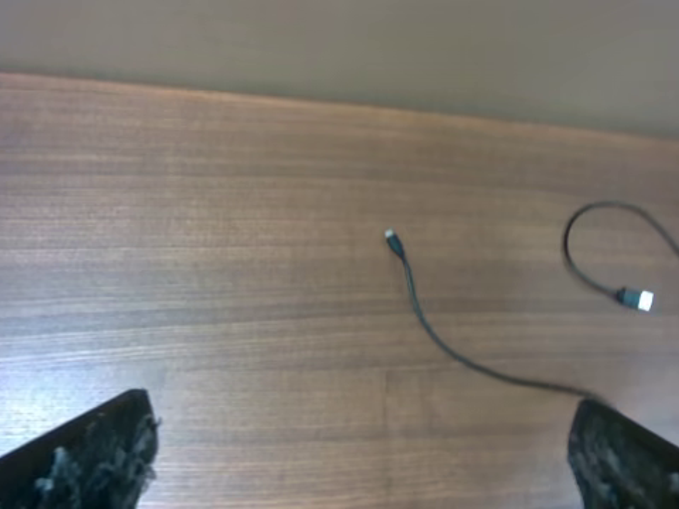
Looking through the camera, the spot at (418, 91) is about 0.496 m away.
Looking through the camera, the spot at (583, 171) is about 0.488 m away.
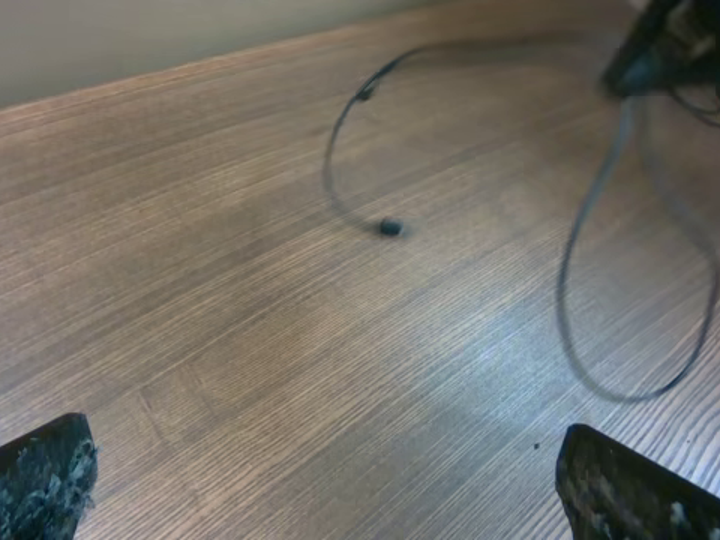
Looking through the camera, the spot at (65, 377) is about 0.312 m away.
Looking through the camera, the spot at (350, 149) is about 0.492 m away.
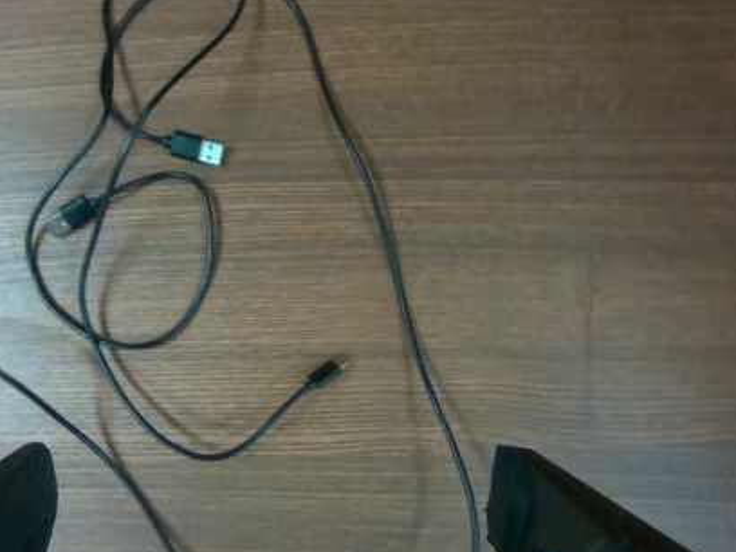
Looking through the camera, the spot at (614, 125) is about 0.356 m away.
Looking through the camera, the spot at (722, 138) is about 0.362 m away.
